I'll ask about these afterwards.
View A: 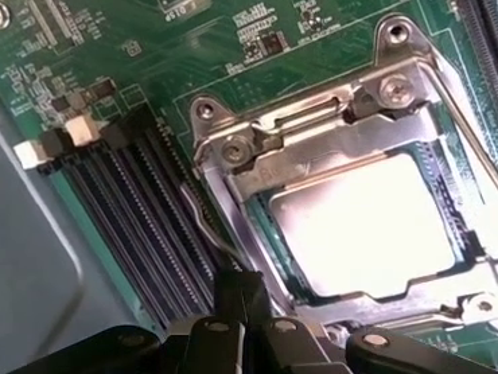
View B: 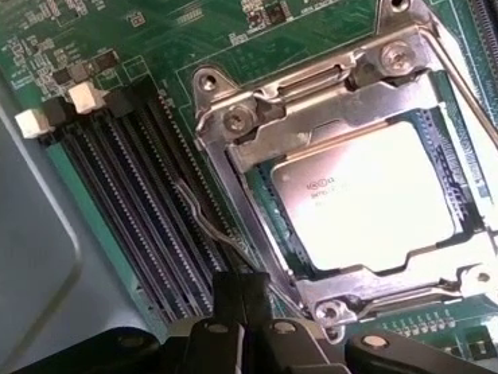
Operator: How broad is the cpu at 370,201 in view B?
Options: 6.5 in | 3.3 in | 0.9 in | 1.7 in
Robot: 1.7 in
